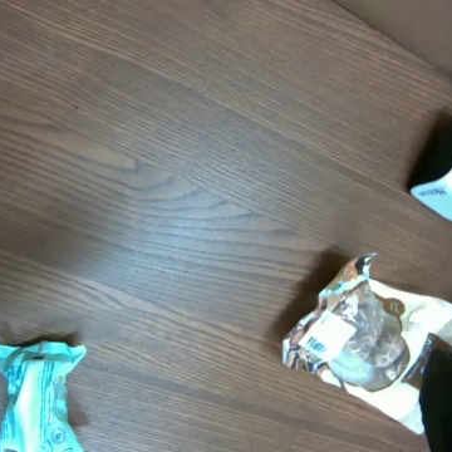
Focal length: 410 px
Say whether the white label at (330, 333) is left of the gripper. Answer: no
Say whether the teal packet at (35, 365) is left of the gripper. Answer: yes
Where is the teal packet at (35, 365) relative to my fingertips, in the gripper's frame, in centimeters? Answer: left 13.8, then down 18.2, then forward 18.3
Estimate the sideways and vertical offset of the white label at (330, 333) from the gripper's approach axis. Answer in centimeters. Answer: right 12.9, then down 20.0
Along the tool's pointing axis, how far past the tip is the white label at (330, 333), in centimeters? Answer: 24.6
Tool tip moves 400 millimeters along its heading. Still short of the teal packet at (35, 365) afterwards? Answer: no
